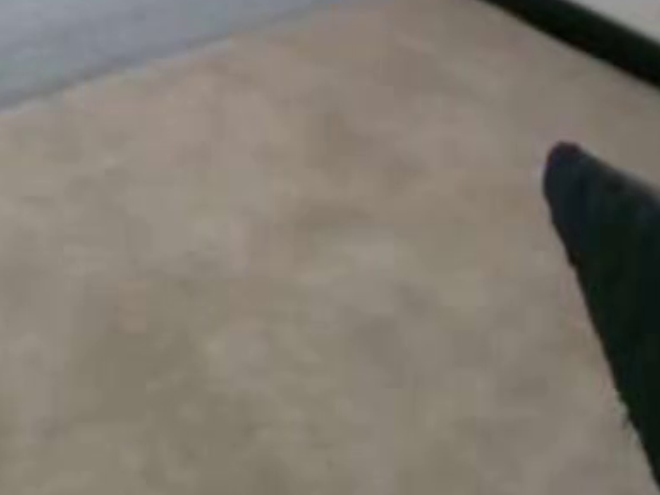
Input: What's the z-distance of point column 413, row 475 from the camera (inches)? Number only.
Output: 23.6
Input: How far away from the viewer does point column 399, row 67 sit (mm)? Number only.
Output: 1117
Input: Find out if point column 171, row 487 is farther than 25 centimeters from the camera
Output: Yes.
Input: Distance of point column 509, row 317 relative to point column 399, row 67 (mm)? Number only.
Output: 417
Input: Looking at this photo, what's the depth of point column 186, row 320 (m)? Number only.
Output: 0.642
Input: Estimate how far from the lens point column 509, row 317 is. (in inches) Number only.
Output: 30.3
